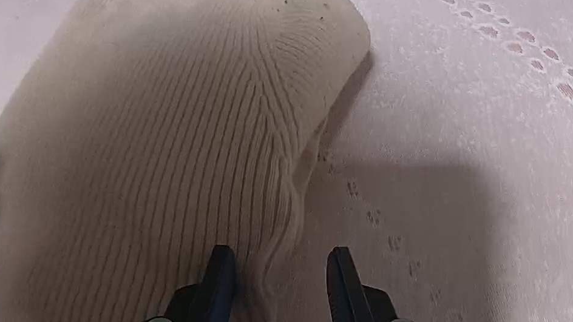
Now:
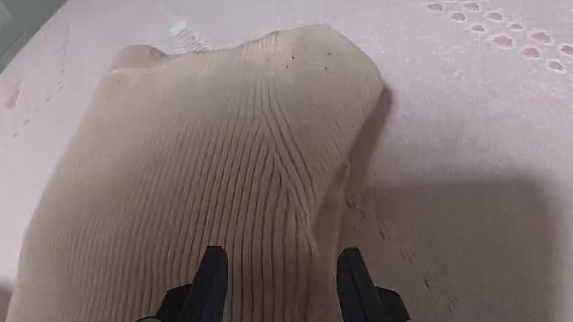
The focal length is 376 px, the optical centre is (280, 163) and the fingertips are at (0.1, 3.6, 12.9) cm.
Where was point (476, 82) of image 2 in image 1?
[458, 63]
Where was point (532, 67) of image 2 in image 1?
[514, 61]
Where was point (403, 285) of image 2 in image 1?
[367, 243]
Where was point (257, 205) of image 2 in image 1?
[240, 145]
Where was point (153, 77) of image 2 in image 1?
[132, 4]
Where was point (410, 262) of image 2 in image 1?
[376, 222]
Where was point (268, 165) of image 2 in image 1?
[254, 107]
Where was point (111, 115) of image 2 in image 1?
[84, 37]
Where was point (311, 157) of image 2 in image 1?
[299, 106]
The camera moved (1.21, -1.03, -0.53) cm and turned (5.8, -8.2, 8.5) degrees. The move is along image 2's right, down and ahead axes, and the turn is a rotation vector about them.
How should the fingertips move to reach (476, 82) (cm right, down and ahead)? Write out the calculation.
Same point in image 1: (458, 63)
Lens distortion: too large to triangulate
Depth by eye: about 21.8 cm
Right of the camera: about 12.8 cm
Down from the camera: about -5.3 cm
Offset = (right, down, depth) - fingertips = (12.8, -5.3, 21.8) - (0.1, 3.6, 12.9) = (12.7, -8.9, 8.9) cm
Would the fingertips close on that exact spot? no
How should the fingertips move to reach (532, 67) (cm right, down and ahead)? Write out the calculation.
Same point in image 1: (514, 61)
Lens distortion: too large to triangulate
Depth by eye: about 20.9 cm
Right of the camera: about 17.2 cm
Down from the camera: about -6.6 cm
Offset = (right, down, depth) - fingertips = (17.2, -6.6, 20.9) - (0.1, 3.6, 12.9) = (17.1, -10.2, 8.0) cm
Would the fingertips close on that exact spot? no
